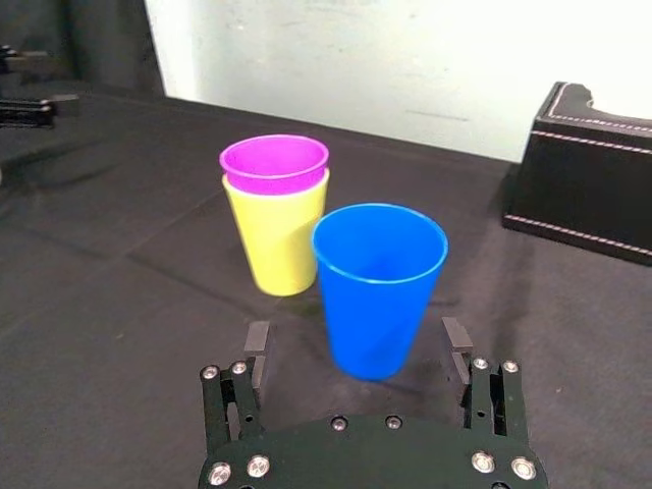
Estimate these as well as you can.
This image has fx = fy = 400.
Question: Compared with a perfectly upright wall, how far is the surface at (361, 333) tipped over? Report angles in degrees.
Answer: 10

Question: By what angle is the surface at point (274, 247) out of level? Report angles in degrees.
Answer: 82

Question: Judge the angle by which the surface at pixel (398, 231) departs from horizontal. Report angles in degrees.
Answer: 83

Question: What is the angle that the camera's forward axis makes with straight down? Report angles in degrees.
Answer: 54

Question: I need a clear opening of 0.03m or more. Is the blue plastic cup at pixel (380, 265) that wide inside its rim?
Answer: Yep

